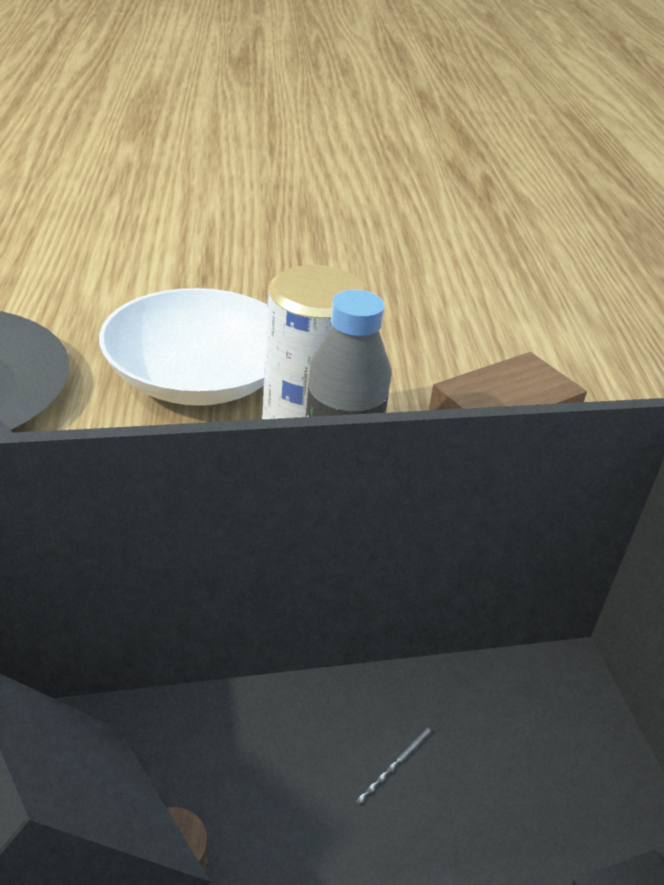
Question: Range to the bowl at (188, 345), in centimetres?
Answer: 72.1

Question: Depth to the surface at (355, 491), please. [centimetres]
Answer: 40.5

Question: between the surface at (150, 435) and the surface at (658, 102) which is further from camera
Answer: surface at (658, 102)

